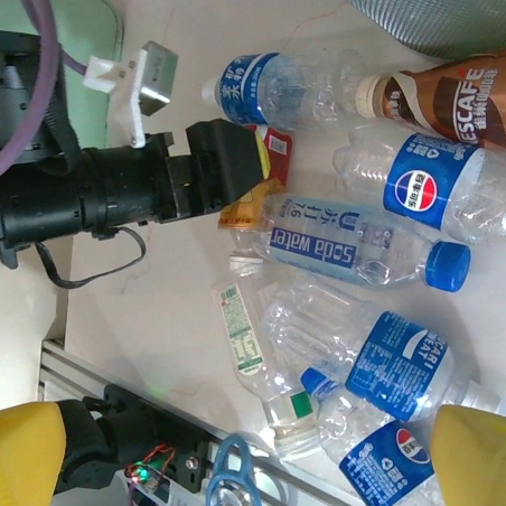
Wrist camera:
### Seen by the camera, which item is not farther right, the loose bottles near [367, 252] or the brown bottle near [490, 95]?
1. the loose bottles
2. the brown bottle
1

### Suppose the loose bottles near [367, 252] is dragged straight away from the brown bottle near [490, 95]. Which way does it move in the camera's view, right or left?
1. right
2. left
2

